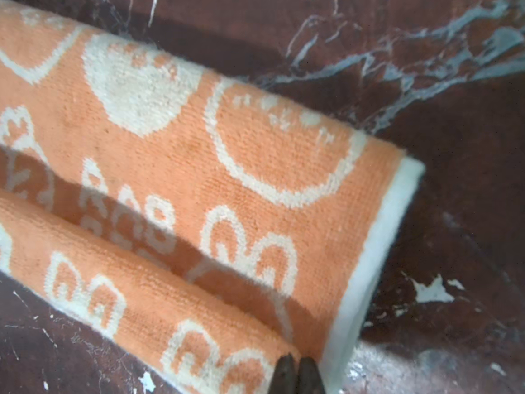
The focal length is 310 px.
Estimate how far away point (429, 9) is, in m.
0.093
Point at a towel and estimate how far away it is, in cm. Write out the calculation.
Pixel: (190, 210)
Edge pixels: (62, 311), (165, 52)
Apparent size = √((165 - 62)² + (311 - 52)²) = 279 px
Physical size ≈ 10.3 cm
Distance = focal length · physical size / apparent size = 310 · 10.3 / 279 = 11.4 cm
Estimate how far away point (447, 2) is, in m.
0.092
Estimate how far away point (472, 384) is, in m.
0.102
